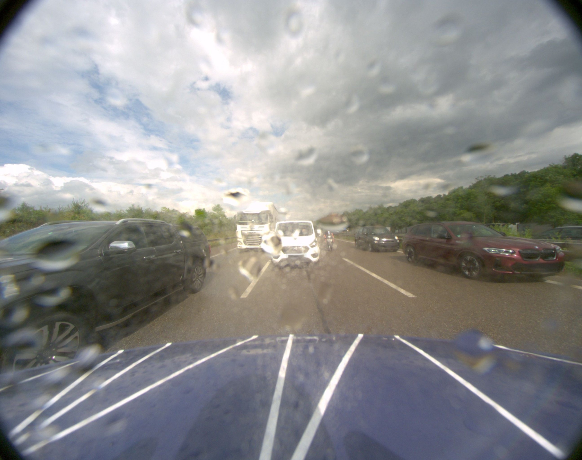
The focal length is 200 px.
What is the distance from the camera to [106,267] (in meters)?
2.77

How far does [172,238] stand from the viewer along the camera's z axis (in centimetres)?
459

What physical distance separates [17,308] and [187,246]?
3398 mm

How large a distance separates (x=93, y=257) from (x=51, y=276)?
1.84 ft

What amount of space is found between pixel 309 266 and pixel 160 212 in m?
30.7

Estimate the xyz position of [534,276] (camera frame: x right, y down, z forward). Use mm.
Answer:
(5667, 1039, 4774)

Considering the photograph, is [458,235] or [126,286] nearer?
[126,286]

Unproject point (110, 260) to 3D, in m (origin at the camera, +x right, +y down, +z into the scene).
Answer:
(-2.80, 0.43, 3.16)

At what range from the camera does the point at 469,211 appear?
154ft

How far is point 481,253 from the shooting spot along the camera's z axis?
532cm

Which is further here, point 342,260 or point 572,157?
point 572,157

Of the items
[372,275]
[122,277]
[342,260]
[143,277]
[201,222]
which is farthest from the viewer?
[201,222]

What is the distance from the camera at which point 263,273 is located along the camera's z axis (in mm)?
8056

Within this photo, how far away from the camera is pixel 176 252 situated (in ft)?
15.0

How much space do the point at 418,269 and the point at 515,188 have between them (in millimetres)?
77629

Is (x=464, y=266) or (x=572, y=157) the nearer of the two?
(x=464, y=266)

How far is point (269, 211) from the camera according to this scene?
15.8m

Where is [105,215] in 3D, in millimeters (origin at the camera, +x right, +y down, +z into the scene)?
(-18537, -1612, 20295)

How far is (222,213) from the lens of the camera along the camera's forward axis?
54.4m

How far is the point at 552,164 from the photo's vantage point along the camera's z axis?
60.8m

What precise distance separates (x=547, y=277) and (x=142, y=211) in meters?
32.3

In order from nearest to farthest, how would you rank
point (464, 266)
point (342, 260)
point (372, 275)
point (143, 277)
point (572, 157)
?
point (143, 277), point (464, 266), point (372, 275), point (342, 260), point (572, 157)

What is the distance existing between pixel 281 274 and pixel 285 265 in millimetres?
401
